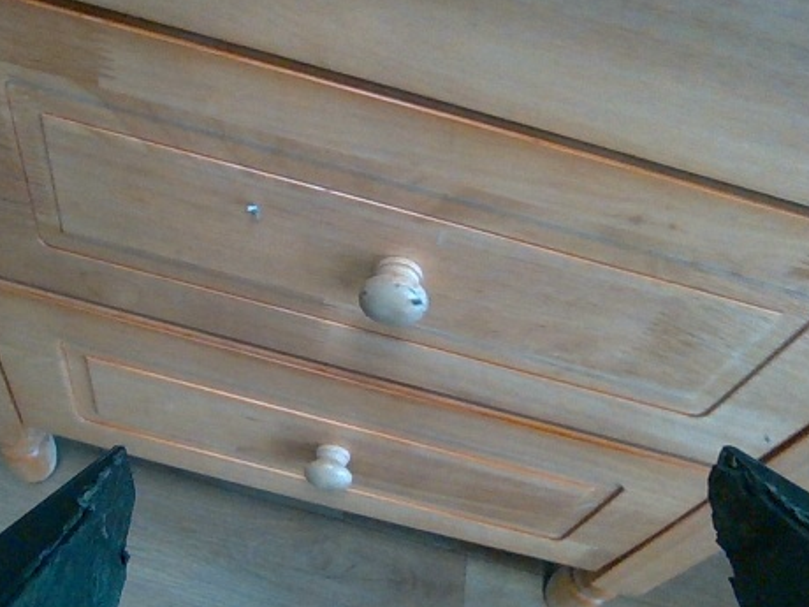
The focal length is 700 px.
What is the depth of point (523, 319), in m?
0.27
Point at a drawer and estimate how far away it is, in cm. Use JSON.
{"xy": [194, 400], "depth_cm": 36.3}
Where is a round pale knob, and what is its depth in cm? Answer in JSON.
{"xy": [393, 298], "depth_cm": 24.5}
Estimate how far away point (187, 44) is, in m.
0.21
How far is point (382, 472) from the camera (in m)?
0.39
